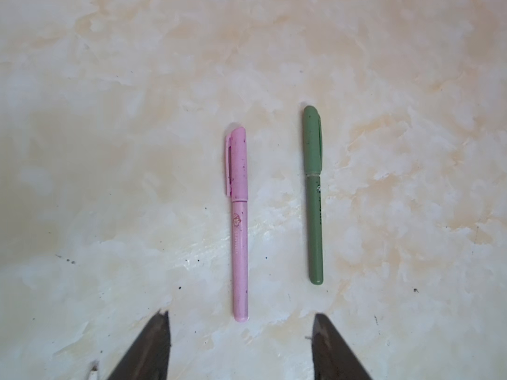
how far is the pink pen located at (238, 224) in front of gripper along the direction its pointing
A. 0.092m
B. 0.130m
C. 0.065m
B. 0.130m
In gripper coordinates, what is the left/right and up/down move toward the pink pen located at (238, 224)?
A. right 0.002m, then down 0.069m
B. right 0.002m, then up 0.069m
A. right 0.002m, then down 0.069m
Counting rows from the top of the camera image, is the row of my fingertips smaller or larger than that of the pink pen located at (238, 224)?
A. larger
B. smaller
A. larger
